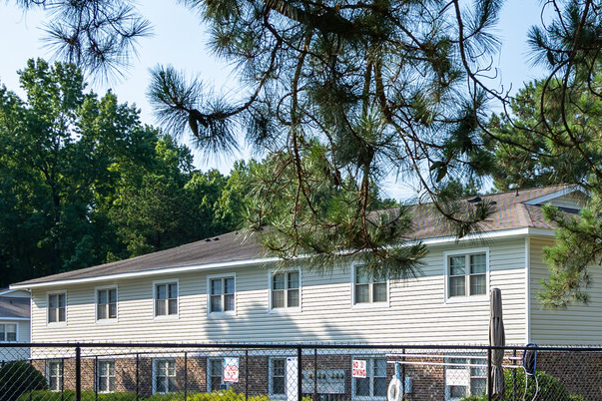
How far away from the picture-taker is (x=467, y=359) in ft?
65.0

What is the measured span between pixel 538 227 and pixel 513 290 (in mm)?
1490

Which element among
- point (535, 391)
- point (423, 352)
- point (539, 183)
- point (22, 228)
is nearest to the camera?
point (539, 183)

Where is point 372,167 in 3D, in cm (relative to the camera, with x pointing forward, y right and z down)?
(723, 54, -25)

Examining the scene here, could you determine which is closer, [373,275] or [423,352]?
[373,275]

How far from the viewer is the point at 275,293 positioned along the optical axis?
2482 cm

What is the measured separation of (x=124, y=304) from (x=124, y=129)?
26727 millimetres

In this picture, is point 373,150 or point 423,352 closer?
point 373,150

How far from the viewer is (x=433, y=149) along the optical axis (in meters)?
7.27

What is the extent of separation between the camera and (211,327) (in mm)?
26224

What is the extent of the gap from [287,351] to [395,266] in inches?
670

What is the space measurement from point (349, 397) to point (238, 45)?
16.6m

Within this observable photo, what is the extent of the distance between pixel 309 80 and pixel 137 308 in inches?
896

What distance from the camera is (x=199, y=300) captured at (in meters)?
26.7

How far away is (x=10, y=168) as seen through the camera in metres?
51.1

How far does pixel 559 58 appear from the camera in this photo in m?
7.45

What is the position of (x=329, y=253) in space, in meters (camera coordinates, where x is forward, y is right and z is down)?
(7.68, 0.23, 0.44)

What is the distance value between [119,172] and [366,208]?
1834 inches

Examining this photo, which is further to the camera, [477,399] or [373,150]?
[477,399]

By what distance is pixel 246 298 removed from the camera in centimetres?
2544

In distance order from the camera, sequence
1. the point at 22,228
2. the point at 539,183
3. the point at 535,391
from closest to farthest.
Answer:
1. the point at 539,183
2. the point at 535,391
3. the point at 22,228

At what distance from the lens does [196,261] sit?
26564 mm

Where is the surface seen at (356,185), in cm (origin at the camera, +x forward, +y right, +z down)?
(755, 44, -12)
